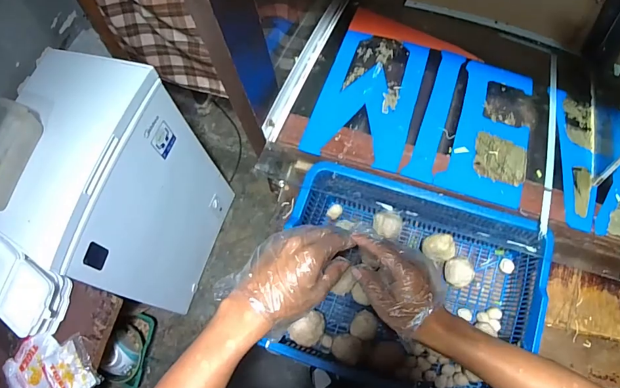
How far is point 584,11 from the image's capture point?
0.541m

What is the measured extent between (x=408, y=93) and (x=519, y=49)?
0.288 m

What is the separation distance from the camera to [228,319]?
1.346 feet

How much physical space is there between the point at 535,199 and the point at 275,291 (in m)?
0.385

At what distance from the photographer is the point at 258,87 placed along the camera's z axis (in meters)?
0.524

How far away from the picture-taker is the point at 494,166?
545 mm

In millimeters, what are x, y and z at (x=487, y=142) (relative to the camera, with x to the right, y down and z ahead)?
(265, -79, 563)

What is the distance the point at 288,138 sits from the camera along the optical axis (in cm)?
60.5

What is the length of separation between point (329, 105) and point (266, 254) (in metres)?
0.275

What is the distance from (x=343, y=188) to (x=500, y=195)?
0.736ft

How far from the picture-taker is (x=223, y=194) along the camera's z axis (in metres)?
1.566

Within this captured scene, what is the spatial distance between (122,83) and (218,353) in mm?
769

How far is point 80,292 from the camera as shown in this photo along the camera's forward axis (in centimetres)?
106.9

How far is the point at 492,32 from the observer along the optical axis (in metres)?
0.672

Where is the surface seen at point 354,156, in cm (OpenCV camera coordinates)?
(6.4, -5.4, 57.8)

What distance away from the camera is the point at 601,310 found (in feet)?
1.830

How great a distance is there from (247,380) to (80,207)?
0.845 metres

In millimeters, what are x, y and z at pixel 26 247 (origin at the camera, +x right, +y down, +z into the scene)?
(-706, 126, 816)
